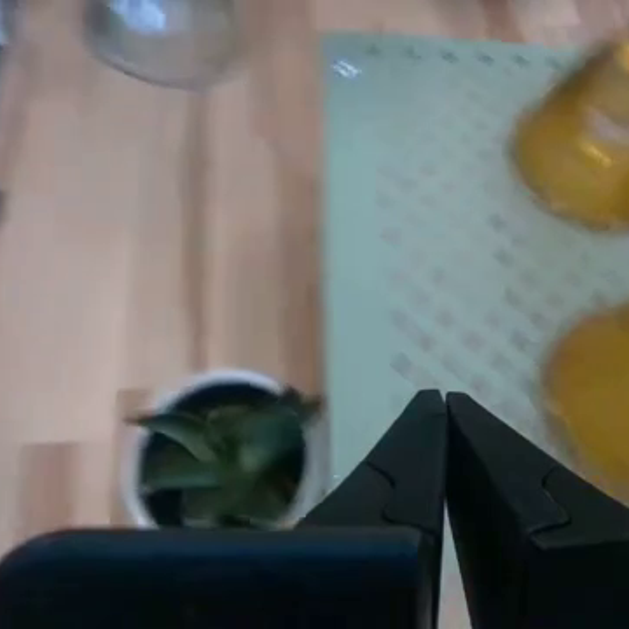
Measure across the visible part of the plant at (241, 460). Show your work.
Physical span ≈ 5.8 cm
Opposite edges: (142, 468), (302, 456)
Span in the image = √((302 − 142)² + (468 − 456)²) = 160 px
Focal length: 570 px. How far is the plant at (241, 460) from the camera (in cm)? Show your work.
Distance = focal length × physical span / span in the image = 570 × 5.8 / 160 = 20.7 cm
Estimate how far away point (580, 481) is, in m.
0.068
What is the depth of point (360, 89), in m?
0.230
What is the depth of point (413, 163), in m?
0.216
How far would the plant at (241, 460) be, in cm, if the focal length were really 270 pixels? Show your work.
Distance = focal length × physical span / span in the image = 270 × 5.8 / 160 = 9.8 cm
